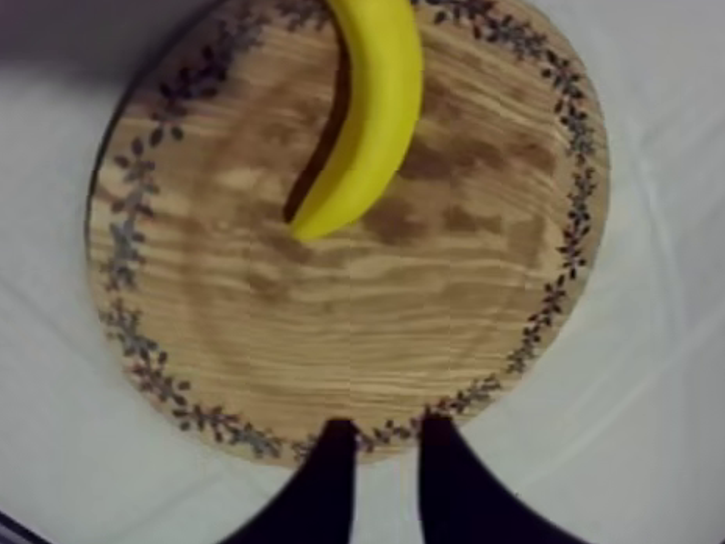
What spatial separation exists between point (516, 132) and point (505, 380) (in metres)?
0.17

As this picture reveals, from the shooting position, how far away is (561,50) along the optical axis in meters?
0.32

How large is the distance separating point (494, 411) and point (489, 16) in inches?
11.17

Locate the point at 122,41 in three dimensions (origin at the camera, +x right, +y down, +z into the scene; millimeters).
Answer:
(-111, -106, 249)

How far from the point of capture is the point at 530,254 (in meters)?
0.37

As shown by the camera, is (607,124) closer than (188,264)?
No

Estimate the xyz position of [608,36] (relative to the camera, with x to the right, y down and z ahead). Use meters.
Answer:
(0.157, -0.151, 0.343)

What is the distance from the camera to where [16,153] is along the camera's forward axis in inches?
9.85

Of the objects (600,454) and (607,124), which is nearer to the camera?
(607,124)

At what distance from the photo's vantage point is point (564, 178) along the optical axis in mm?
360

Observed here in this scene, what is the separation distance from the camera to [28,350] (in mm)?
291

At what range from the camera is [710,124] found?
0.41 m

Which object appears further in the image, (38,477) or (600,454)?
(600,454)

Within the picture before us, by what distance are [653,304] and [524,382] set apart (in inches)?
5.36

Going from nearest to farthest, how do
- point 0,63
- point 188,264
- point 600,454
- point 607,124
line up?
point 0,63
point 188,264
point 607,124
point 600,454

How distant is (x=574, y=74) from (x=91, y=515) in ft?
1.35

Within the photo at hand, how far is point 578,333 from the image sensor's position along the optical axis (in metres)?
0.44

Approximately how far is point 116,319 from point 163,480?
0.421 feet

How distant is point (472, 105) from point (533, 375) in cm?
21.7

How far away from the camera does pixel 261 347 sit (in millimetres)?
333

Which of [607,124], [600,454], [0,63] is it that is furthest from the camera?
[600,454]

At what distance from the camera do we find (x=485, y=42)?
30.6 cm

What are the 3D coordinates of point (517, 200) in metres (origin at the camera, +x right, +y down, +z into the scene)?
(0.094, -0.043, 0.358)
